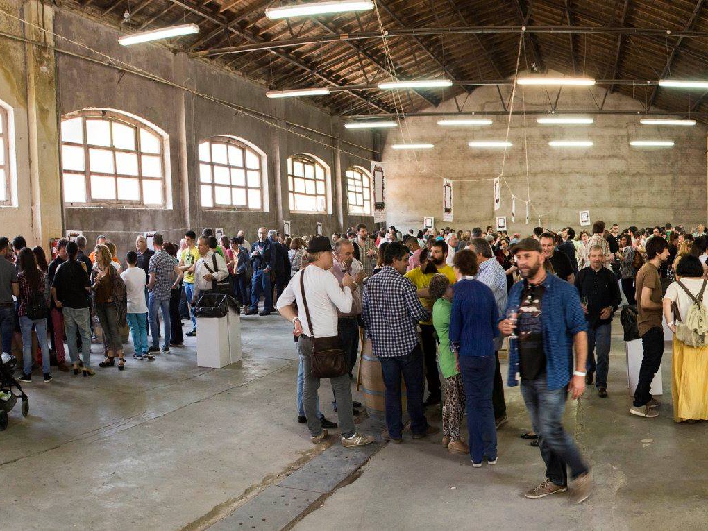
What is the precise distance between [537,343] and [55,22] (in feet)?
33.0

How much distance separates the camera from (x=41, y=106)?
10.8 metres

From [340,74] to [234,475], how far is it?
49.5 ft

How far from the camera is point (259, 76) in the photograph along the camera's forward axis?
16.7 metres

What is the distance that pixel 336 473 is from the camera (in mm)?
4444

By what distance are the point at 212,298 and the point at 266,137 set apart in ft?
33.3

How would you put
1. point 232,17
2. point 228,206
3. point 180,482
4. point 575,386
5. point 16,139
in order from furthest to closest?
1. point 228,206
2. point 232,17
3. point 16,139
4. point 180,482
5. point 575,386

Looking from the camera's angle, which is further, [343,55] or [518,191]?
[518,191]

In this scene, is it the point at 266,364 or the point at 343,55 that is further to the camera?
the point at 343,55

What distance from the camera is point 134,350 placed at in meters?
8.71

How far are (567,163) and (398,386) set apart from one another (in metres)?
19.5

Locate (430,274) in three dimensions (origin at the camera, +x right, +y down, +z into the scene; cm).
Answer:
(62, 7, 555)

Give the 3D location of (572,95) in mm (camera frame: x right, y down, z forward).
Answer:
(7308, -5697, 22187)

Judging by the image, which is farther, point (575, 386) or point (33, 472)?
point (33, 472)

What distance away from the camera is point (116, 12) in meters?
12.1

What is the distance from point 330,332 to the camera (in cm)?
476

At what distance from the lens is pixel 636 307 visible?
5757 millimetres

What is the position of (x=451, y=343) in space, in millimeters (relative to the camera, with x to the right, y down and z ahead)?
(635, 508, 4408)

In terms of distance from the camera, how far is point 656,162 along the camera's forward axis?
71.6 feet

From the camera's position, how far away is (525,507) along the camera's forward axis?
3627mm

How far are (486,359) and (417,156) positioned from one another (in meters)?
20.3

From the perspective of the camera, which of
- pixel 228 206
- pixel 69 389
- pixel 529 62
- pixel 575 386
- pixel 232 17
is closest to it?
pixel 575 386

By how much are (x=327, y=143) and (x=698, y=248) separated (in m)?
15.4
